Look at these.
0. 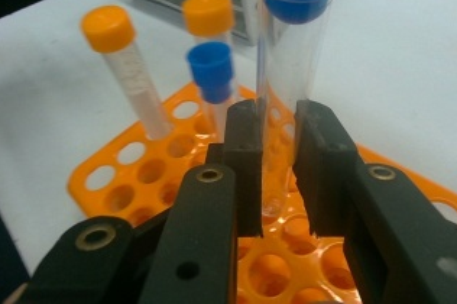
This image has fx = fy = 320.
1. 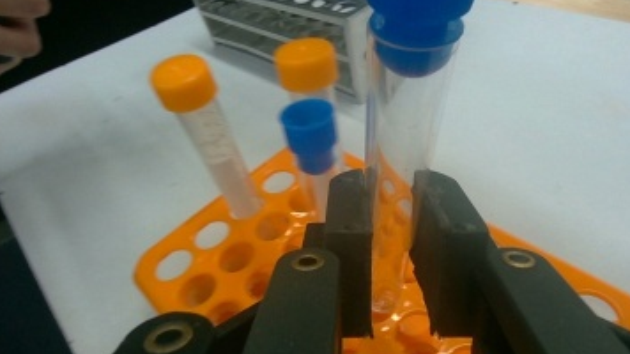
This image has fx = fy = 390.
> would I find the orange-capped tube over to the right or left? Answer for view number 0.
left
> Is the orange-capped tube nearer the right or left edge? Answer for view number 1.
left
